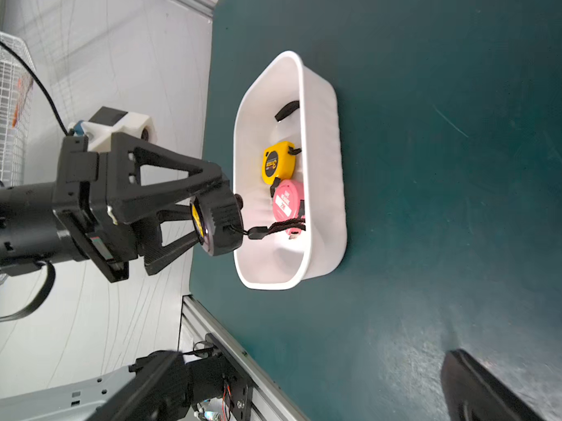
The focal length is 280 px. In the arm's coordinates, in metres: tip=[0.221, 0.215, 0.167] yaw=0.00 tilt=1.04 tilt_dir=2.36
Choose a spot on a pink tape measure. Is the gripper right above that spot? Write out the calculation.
Pink tape measure: pixel (289, 194)
Where the gripper would land: (484, 320)
Error right in the image ≈ -0.201 m
Error up in the image ≈ 0.123 m
Image right, in the arm's axes = (cos(yaw), sin(yaw)) = (cos(0.00), sin(0.00)) = (1.000, 0.000)
Image up, in the arm's axes = (-sin(yaw), cos(yaw)) = (0.000, 1.000)
Move = error right · image right + error up · image up = -0.201 · (1.000, 0.000) + 0.123 · (0.000, 1.000) = (-0.201, 0.123) m
Target = tip + move = (0.221, 0.215) + (-0.201, 0.123) = (0.020, 0.338) m
Distance to move = √((-0.201)² + 0.123²) = 0.236 m
Lined up (within 0.02 m)? 0.236 ≥ 0.02, so no
